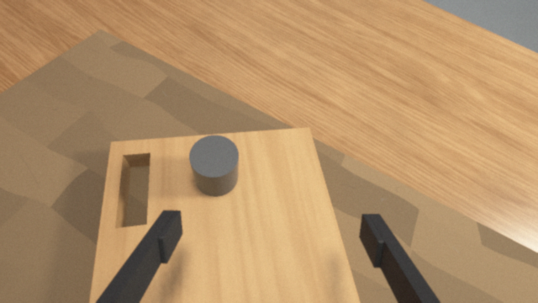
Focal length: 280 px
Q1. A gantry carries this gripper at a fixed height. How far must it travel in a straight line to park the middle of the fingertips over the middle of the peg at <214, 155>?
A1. 5.3 cm

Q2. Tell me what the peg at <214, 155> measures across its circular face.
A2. 2.8 cm

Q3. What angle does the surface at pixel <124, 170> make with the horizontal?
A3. 88 degrees

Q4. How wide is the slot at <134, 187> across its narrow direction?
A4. 1.7 cm

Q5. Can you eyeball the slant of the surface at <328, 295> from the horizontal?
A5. 0 degrees

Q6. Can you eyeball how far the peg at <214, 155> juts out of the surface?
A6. 2.7 cm

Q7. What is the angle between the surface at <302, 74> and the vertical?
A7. 90 degrees

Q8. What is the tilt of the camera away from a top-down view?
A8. 32 degrees

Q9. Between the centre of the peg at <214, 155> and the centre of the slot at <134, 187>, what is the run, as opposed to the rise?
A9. 5.0 cm

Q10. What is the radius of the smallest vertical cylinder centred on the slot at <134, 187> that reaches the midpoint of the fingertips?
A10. 8.5 cm

